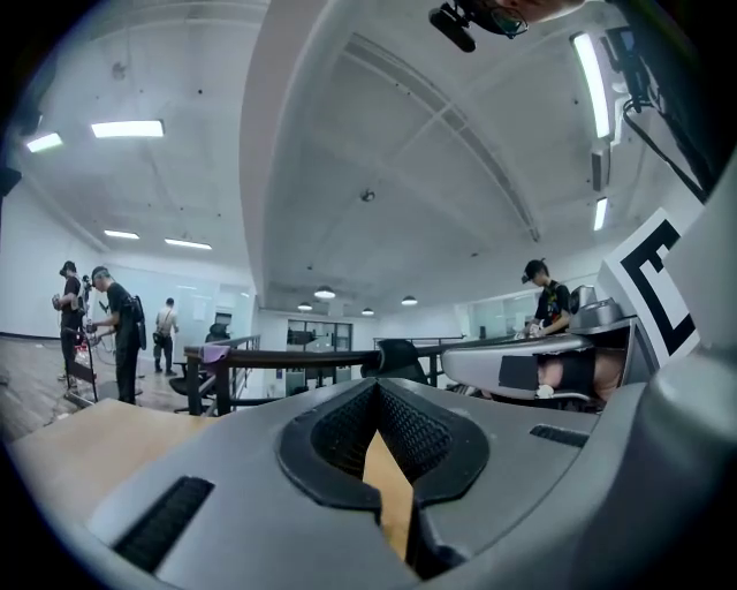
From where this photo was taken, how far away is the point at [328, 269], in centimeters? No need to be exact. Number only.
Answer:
503
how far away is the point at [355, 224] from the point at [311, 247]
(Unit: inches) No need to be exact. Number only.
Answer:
52
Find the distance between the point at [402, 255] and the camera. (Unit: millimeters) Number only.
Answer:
4618
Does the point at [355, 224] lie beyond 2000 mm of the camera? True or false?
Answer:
True
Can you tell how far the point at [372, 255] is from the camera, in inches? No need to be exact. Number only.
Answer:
179
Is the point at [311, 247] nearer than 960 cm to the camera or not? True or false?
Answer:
True
